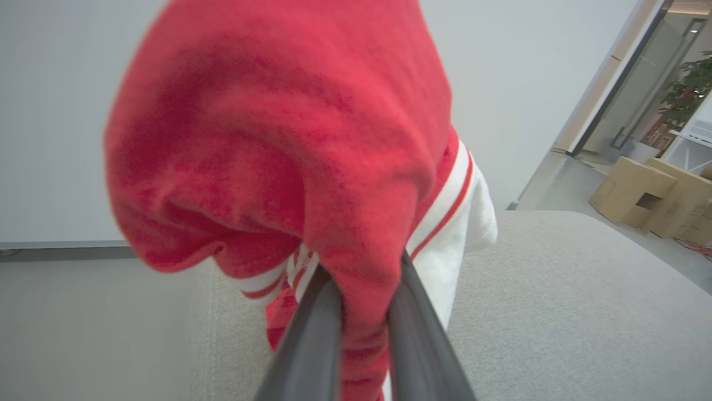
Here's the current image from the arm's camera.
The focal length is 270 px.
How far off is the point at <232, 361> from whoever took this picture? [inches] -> It's roughly 10.4 inches from the lens.
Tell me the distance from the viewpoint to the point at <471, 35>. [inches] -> Estimated at 26.8 inches.
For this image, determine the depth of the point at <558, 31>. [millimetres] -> Somewhere near 753 millimetres.
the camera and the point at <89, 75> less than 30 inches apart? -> yes
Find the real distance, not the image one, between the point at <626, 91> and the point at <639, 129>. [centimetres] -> About 91.2 centimetres apart.
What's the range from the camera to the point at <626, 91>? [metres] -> Roughly 2.961 metres from the viewpoint.
